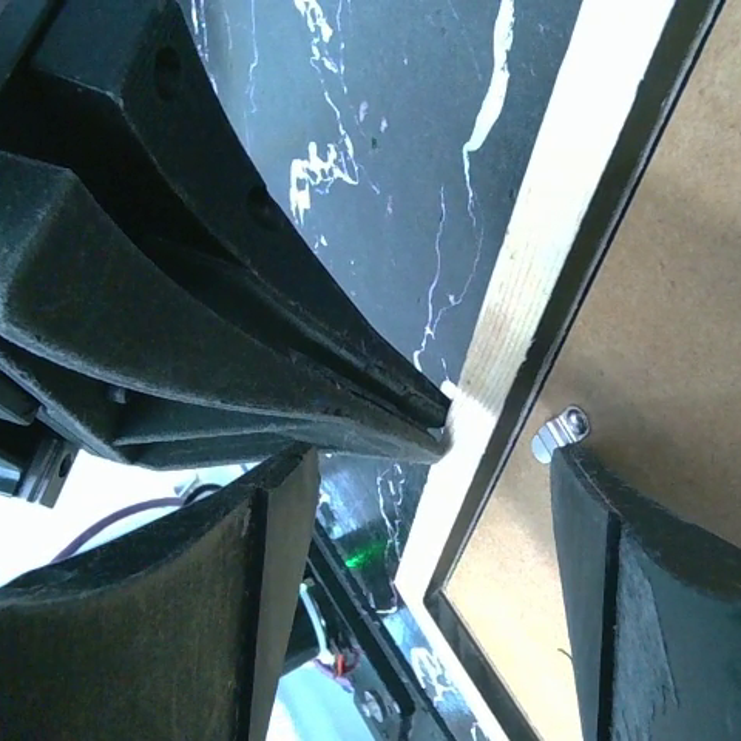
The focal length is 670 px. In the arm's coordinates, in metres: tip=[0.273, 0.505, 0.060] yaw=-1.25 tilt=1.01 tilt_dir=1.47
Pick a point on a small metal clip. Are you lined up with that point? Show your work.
Small metal clip: pixel (561, 433)
Where the gripper would land if lowered straight down: (506, 425)
Error right in the image ≈ 0.014 m
Error up in the image ≈ 0.005 m
Image right, in the arm's axes = (cos(yaw), sin(yaw)) = (cos(-1.25), sin(-1.25)) = (0.315, -0.949)
Image up, in the arm's axes = (-sin(yaw), cos(yaw)) = (0.949, 0.315)
Move = error right × image right + error up × image up = 0.014 × (0.315, -0.949) + 0.005 × (0.949, 0.315) = (0.009, -0.012) m
Target = tip + move = (0.273, 0.505) + (0.009, -0.012) = (0.282, 0.493) m
Distance to move = √(0.009² + (-0.012)²) = 0.015 m
Lined up (within 0.02 m)? 0.015 < 0.02, so yes
